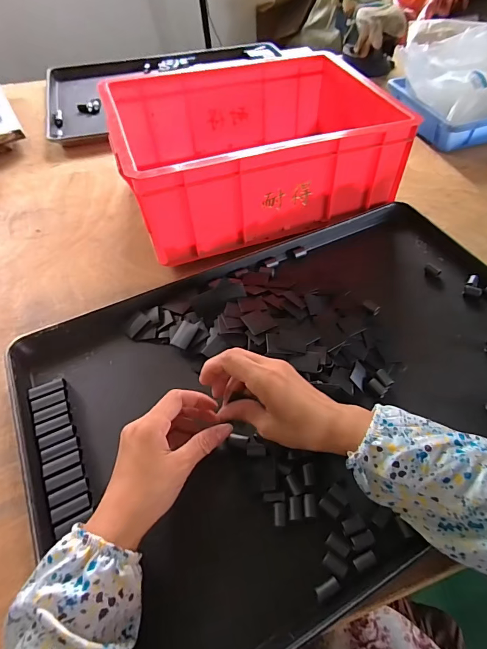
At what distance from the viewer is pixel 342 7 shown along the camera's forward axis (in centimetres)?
100.5

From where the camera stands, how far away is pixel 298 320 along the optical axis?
449mm

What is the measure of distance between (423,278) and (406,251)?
57mm

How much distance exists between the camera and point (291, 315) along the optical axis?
0.452 metres

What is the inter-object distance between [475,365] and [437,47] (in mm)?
805

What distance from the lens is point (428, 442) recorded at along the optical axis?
0.298 m

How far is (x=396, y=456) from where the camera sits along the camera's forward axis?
0.297 metres

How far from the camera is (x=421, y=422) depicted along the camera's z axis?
0.325 m

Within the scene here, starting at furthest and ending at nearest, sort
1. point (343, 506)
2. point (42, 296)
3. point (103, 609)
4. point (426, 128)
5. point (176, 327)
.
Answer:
point (426, 128) > point (42, 296) > point (176, 327) > point (343, 506) > point (103, 609)

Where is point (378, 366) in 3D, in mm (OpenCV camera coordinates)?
(159, 48, 426)

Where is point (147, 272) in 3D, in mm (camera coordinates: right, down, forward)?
(-135, -76, 564)

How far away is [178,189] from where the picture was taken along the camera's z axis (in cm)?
46.8

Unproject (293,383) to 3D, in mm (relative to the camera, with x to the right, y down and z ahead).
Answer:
(45, 51, 327)

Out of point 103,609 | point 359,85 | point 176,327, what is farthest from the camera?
point 359,85

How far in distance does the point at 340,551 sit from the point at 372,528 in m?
0.035

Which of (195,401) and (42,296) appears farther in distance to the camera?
(42,296)

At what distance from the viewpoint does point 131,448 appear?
0.321 m

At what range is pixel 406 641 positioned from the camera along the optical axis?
423mm

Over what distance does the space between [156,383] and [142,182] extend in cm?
23.8

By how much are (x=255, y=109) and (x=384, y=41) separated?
486 millimetres

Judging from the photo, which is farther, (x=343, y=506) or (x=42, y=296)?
(x=42, y=296)

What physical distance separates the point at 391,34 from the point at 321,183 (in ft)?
2.299
